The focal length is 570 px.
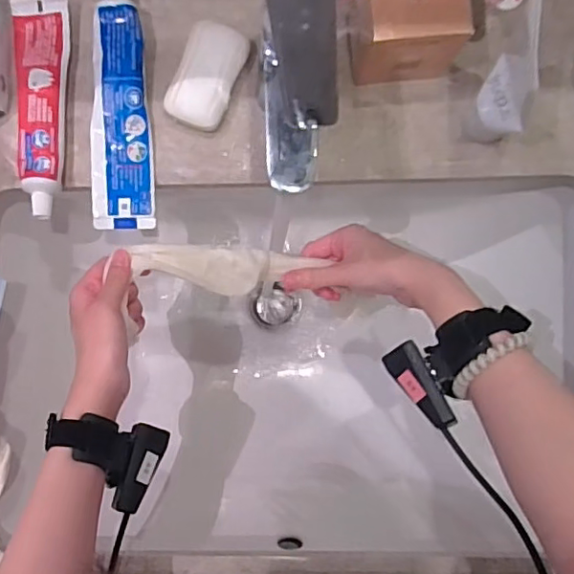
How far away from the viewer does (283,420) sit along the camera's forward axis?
2.021 feet

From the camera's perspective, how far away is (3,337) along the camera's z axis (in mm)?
507

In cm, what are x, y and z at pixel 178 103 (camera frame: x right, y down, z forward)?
(-8.9, -14.4, 46.7)

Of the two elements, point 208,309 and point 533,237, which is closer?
point 533,237

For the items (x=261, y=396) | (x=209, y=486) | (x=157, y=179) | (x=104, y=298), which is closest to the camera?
(x=104, y=298)

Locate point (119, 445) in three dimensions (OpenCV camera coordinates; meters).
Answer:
(-0.130, 0.122, 0.418)

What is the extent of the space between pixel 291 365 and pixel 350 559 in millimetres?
233

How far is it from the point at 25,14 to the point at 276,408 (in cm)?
43.9

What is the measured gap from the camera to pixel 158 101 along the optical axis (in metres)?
0.487

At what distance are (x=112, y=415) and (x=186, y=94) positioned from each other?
261 mm

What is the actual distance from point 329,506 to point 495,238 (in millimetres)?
315

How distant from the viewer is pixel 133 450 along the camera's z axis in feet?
1.385

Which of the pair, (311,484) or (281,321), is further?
(281,321)

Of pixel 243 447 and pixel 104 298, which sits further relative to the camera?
pixel 243 447

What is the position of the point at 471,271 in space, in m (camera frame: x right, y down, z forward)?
(0.188, -0.013, 0.631)

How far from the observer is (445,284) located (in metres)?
0.445

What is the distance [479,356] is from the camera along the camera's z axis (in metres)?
0.397

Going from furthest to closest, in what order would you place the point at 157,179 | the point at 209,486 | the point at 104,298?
the point at 209,486
the point at 157,179
the point at 104,298

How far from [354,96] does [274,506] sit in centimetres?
38.4

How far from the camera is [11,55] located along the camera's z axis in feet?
1.556

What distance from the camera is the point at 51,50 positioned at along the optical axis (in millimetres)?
473

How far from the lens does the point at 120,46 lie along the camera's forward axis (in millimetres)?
467

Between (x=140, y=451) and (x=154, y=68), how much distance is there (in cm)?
31.7
